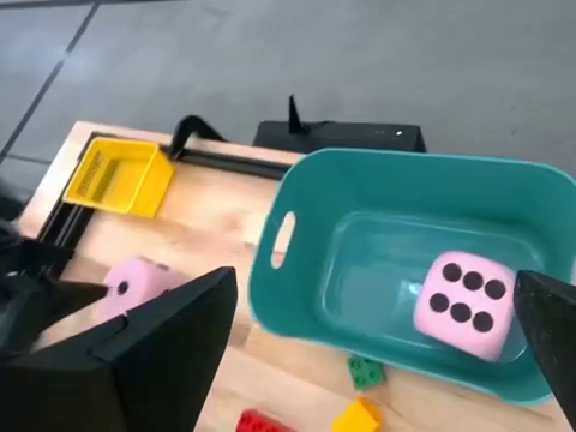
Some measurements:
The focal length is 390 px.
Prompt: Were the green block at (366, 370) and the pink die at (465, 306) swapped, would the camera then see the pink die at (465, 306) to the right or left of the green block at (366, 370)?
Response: left

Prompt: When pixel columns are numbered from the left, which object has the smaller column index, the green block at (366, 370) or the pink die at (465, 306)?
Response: the green block

